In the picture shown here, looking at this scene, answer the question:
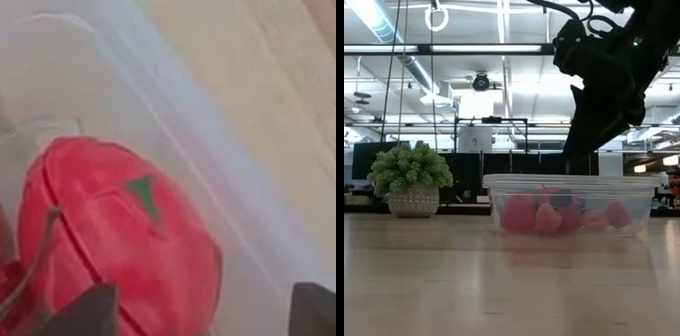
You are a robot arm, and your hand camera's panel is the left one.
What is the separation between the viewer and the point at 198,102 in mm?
211

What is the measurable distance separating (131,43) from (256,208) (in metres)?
0.068

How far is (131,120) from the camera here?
0.208 m

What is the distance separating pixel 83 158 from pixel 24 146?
0.048 metres

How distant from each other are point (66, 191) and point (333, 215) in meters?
0.094

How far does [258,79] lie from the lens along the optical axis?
0.217m

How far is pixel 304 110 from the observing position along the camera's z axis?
214 mm

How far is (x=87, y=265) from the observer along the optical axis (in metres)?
0.143

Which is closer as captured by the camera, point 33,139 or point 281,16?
point 33,139

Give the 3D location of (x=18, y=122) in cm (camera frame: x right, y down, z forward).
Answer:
(-4.9, -1.5, 20.4)

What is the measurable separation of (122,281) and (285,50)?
0.115 meters

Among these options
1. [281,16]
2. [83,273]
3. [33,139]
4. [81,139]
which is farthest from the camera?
[281,16]

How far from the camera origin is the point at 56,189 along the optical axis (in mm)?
155

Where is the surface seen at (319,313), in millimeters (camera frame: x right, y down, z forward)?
(22, 22, 91)

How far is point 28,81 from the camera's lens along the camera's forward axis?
0.684 ft

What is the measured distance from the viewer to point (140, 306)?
0.468 ft

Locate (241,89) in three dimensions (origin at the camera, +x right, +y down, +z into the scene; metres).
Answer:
(0.025, -0.027, 0.215)

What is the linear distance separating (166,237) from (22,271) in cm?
3.9

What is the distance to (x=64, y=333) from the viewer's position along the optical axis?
3.21 inches

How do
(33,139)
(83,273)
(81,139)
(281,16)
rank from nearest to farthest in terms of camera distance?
(83,273), (81,139), (33,139), (281,16)

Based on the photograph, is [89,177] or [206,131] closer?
[89,177]

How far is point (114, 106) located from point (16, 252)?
6.1cm
